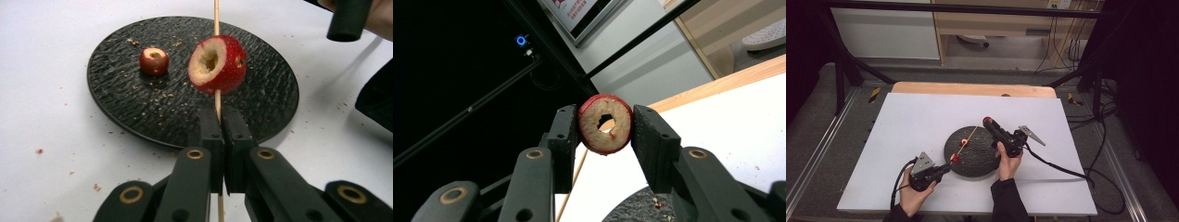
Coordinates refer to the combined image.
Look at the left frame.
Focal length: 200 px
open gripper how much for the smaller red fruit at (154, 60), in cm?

2.8 cm wide.

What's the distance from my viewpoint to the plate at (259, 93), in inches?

Its depth is about 8.0 in.

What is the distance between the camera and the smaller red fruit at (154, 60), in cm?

19.4 cm or so.

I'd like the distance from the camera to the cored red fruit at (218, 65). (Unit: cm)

8.7 cm, roughly.

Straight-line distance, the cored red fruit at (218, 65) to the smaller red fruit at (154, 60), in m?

The distance is about 0.122 m.

